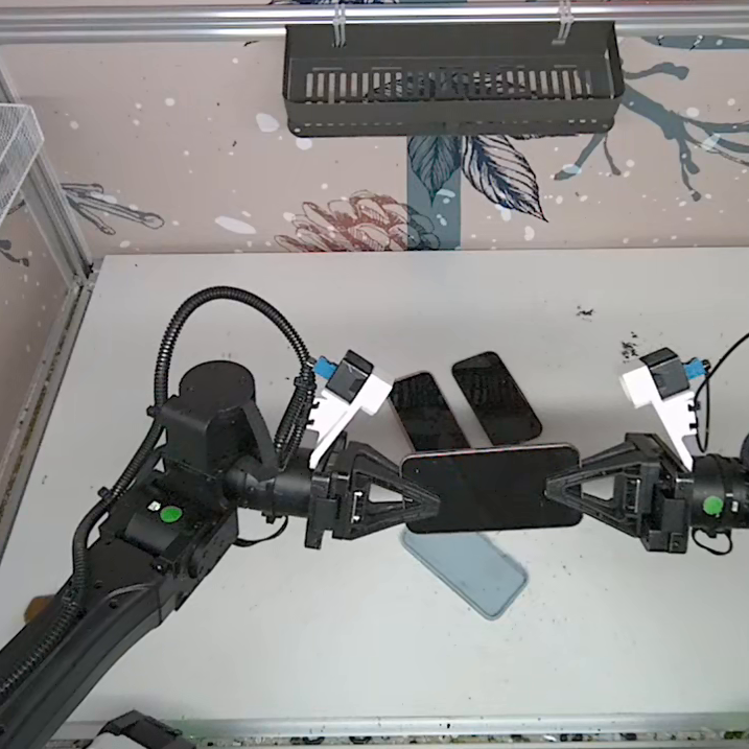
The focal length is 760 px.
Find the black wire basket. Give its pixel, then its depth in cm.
(463, 79), 107.9 cm
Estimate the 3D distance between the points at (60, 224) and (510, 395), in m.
0.748
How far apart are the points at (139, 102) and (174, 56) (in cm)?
9.7
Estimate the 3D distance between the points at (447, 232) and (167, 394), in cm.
75.2
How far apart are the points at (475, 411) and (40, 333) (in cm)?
69.5
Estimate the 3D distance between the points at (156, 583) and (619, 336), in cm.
79.8
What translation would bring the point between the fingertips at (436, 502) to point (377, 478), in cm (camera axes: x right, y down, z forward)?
-4.8, -2.4, -2.1
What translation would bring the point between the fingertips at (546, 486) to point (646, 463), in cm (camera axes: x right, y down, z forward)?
7.1, -2.4, -2.9
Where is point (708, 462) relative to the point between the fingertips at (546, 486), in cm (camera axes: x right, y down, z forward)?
12.6, -2.2, -1.5
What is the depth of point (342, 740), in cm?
81.3
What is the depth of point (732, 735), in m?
0.809
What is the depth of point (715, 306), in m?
1.179
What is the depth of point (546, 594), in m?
0.894
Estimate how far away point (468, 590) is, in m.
0.889
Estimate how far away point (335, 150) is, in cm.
113.2
